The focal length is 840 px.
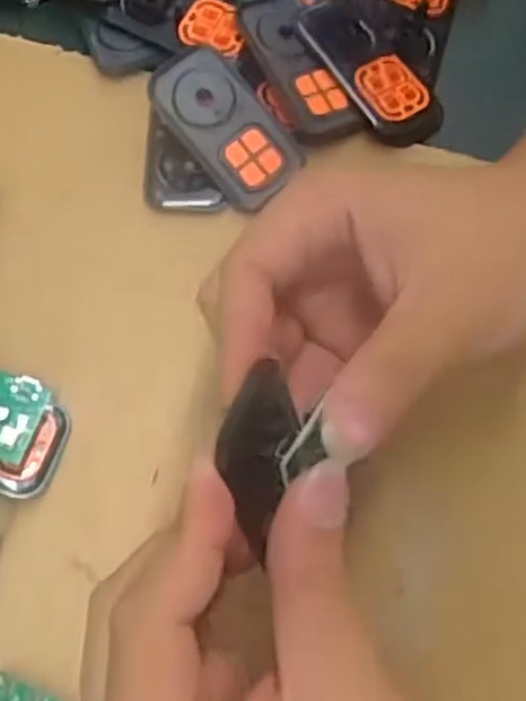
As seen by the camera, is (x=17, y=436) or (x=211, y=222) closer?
(x=17, y=436)

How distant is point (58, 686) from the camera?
0.317 metres

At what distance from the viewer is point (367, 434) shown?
23.9 cm

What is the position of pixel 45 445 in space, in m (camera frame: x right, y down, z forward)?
(-0.084, 0.035, 0.327)

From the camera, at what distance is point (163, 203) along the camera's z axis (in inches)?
14.38

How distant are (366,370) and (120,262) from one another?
0.155 metres

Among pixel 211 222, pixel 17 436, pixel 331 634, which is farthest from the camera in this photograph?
pixel 211 222

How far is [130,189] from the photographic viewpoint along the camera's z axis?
14.55 inches

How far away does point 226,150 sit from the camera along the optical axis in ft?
1.184

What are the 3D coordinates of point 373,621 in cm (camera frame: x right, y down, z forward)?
(3.8, 9.4, 32.9)

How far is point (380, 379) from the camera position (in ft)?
0.795

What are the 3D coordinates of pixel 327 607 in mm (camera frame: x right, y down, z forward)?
(15, 63, 230)

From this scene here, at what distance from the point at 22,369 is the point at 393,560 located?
16.2 centimetres

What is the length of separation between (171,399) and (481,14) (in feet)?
0.903

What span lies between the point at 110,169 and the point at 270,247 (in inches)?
5.85

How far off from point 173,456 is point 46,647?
0.080 metres

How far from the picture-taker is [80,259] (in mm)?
363

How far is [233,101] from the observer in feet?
1.185

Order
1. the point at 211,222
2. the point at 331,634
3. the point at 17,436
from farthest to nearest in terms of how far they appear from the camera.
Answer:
the point at 211,222 → the point at 17,436 → the point at 331,634

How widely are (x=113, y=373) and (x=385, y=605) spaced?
0.438ft

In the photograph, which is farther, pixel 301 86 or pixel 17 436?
pixel 301 86

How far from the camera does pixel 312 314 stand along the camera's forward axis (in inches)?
11.46
